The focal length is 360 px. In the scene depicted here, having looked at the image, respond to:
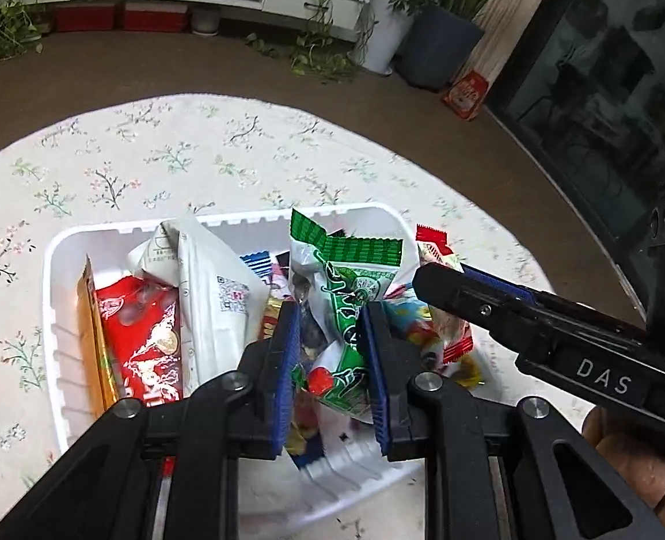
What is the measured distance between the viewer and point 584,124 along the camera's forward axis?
2.059 m

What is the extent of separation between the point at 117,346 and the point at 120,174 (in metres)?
0.192

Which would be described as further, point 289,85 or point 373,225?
point 289,85

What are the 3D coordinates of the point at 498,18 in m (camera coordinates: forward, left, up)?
(1.978, -1.278, 1.851)

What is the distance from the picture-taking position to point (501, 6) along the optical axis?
6.259ft

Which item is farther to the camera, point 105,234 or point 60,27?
point 60,27

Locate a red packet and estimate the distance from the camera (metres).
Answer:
(139, 327), 0.167 metres

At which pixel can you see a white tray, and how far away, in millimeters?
(53,315), 161 millimeters

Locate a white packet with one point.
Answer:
(208, 281)

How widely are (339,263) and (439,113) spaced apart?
7.520 ft

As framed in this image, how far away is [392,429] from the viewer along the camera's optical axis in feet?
0.234

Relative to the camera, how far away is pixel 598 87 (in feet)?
6.149

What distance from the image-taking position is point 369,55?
210.3cm

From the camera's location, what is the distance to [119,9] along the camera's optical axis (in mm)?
1222

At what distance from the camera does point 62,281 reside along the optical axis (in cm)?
18.1

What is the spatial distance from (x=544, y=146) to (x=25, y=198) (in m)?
3.072

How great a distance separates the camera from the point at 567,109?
2.141 m

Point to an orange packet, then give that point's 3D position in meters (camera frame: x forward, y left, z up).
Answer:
[90,333], at (0.166, 0.135, -0.040)

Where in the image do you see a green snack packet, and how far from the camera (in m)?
(348, 292), 0.124 m

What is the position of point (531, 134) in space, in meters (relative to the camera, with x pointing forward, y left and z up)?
(2.460, -1.649, 1.069)

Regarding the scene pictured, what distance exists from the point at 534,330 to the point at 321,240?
9.2 cm

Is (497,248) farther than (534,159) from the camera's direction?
No
